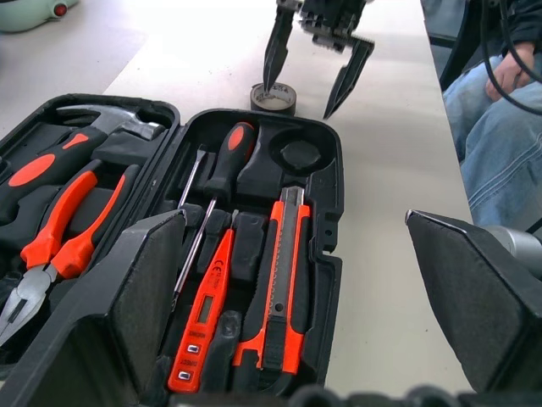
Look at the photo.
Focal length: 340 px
Seen from the camera, which is farther off, the surface at (407, 125) or the surface at (53, 142)?
Answer:
the surface at (407, 125)
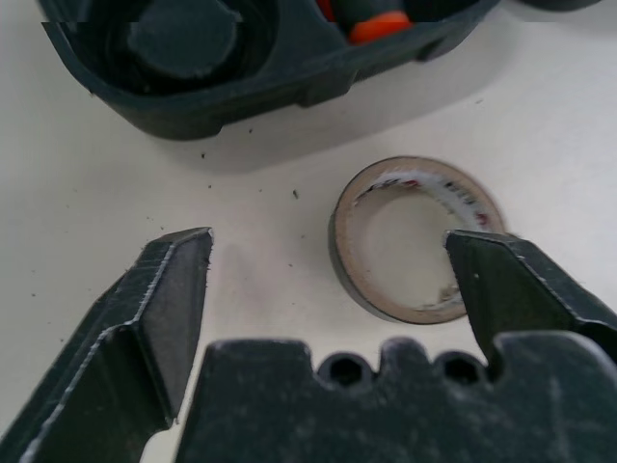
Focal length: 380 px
Seen from the camera, which is farther off, the surface at (312, 114) or the surface at (113, 69)?
Answer:
the surface at (312, 114)
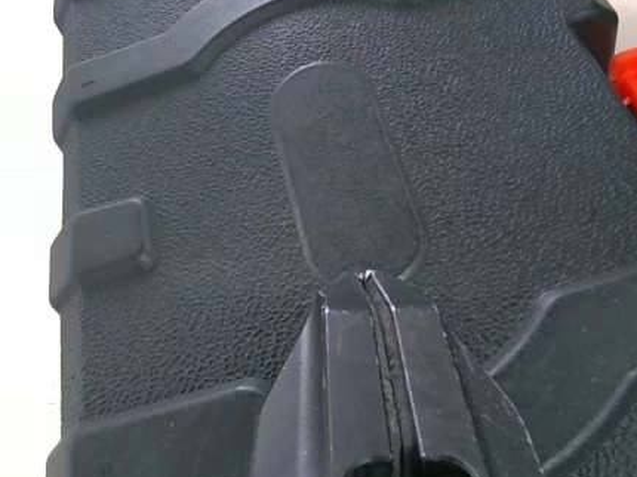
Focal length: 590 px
Seen from the camera, which is farther off, the surface at (279, 396) or the surface at (267, 52)?
Answer:
the surface at (267, 52)
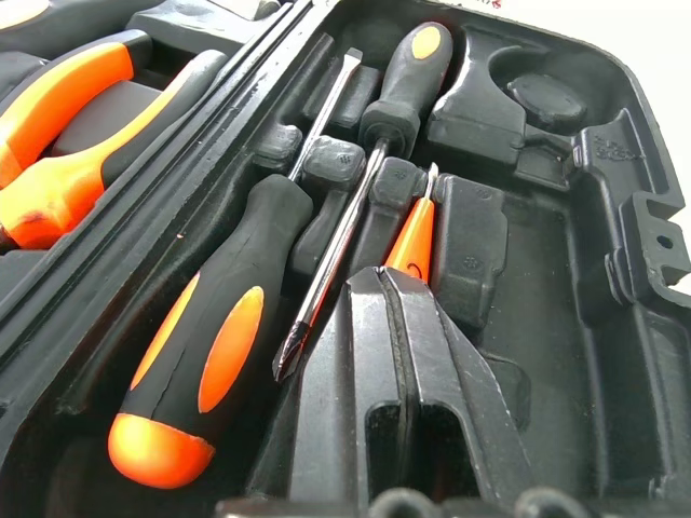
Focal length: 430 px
Seen from the camera, which is farther off, the surface at (391, 228) or the surface at (489, 49)?
Answer:
the surface at (489, 49)
